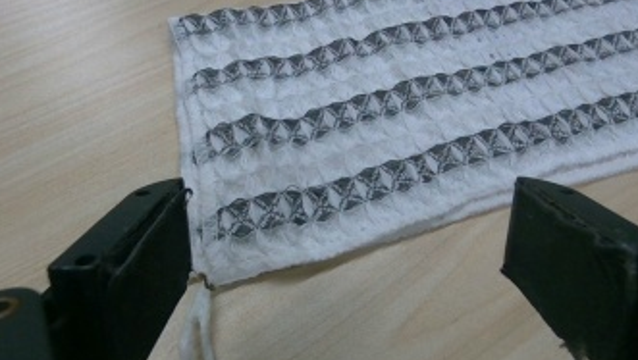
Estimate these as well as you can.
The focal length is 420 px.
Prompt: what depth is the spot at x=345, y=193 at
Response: 15.6 centimeters.

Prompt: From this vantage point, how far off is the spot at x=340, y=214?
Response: 15.1 centimeters.

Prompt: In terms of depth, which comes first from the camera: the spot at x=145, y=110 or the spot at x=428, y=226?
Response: The spot at x=428, y=226.

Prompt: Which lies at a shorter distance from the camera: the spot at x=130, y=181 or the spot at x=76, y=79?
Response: The spot at x=130, y=181.

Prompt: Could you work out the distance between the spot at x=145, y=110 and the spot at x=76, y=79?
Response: 4.0 centimeters.

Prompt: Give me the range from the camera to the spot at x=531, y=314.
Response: 13.4 centimeters.

